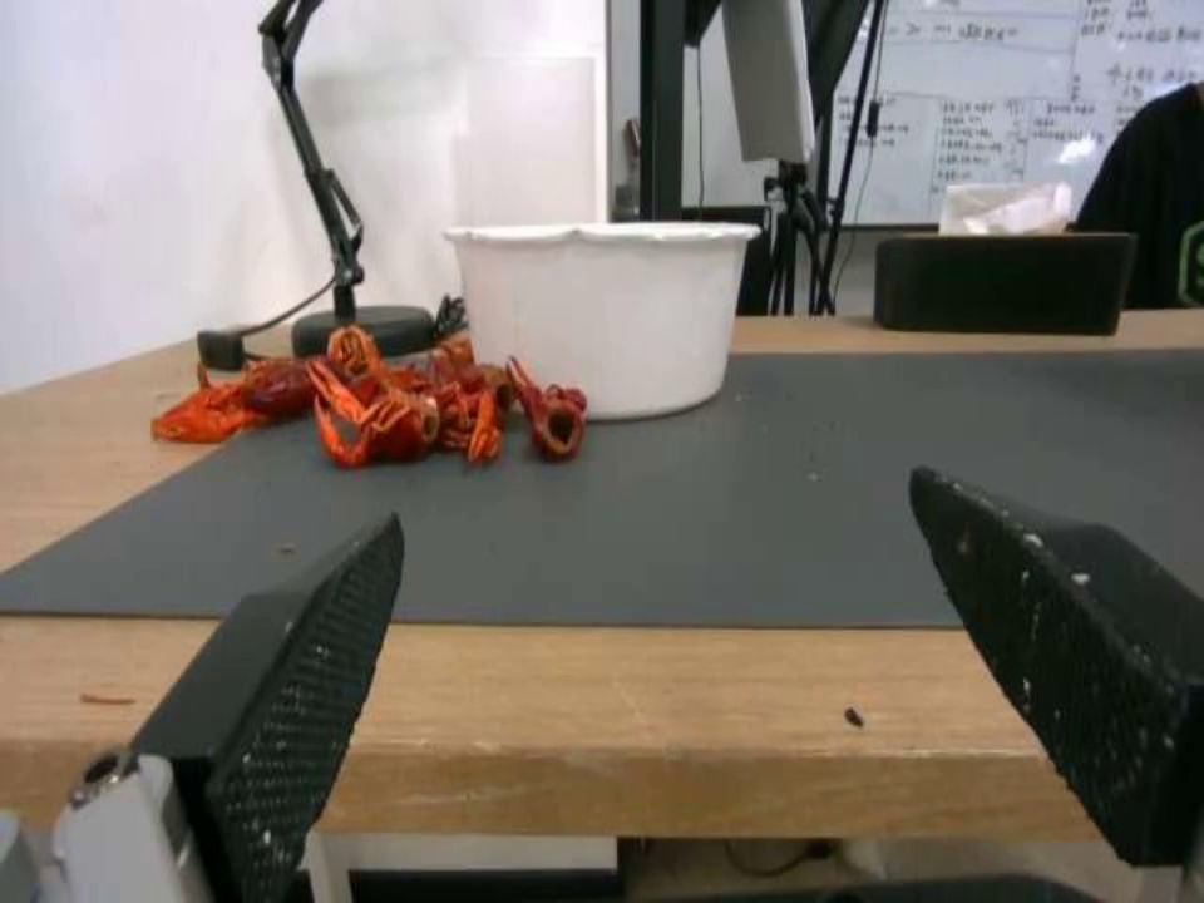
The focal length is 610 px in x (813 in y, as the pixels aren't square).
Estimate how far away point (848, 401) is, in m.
0.434
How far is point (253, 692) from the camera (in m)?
0.073
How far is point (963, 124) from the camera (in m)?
2.338
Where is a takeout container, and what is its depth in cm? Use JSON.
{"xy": [612, 309], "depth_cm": 36.6}
